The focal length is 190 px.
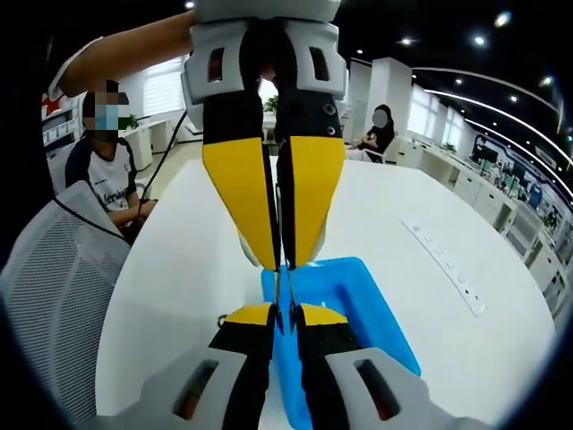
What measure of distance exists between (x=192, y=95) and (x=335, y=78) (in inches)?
2.37

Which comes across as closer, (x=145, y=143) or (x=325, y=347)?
(x=325, y=347)

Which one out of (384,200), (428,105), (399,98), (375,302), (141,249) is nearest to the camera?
(375,302)

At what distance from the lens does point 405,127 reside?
3.504 m

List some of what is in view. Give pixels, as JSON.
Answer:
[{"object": "thin metal tweezers", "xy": [277, 288]}]

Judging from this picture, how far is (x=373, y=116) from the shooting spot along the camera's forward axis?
6.140 ft

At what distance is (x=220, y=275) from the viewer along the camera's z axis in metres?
0.240

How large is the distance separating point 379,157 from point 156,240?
7.250 feet

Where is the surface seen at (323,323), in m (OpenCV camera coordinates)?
(0.017, 0.050, 0.079)

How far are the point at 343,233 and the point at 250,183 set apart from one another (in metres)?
0.309

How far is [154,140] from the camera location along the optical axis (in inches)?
119.79

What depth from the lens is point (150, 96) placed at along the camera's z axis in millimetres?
2876

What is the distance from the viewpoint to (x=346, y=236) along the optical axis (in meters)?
0.337

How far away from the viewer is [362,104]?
12.246ft

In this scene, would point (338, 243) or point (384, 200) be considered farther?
point (384, 200)

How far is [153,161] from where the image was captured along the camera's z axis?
2.873 metres

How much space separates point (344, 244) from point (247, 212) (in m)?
0.284

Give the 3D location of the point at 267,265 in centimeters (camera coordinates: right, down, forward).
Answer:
(-0.8, 1.6, 6.5)
